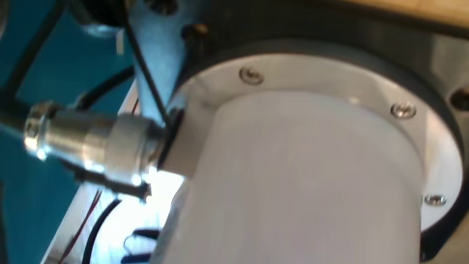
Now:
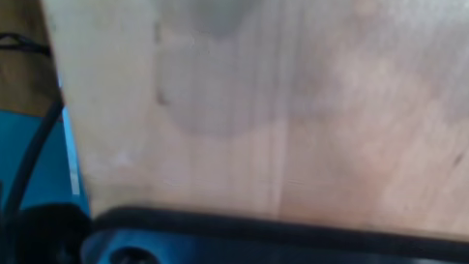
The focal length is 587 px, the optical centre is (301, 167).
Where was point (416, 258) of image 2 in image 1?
[357, 17]
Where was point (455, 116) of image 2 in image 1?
out of view
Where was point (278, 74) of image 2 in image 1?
out of view
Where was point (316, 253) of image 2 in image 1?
[286, 5]
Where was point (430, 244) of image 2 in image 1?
[369, 9]
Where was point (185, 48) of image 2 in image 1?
out of view
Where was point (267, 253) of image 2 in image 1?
[252, 2]
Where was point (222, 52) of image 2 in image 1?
out of view
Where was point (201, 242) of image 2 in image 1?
out of view
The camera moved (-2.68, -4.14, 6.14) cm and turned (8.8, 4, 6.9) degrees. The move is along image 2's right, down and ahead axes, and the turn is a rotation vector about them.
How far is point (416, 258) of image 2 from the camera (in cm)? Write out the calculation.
In image 1: (357, 17)
Lens distortion: small
With the camera's turn undone = (357, 17) rotated by (-8.8, -4, -6.9) degrees = (302, 107)
Shift in y = 107 - 258 = -151 px
Pixels from centre = 107 - 167 = -60 px
Depth = (focal length × move down - pixels from centre × move ahead) / shift = (587 × (-4.14) - (-60) × 6.14) / (-151) = (-2430.18 - (-368.4)) / (-151) = -2061.78 / (-151) = 13.7 cm
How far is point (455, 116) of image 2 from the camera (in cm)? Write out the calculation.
In image 1: out of view, so can't triangulate
Estimated depth ≈ 11.4 cm
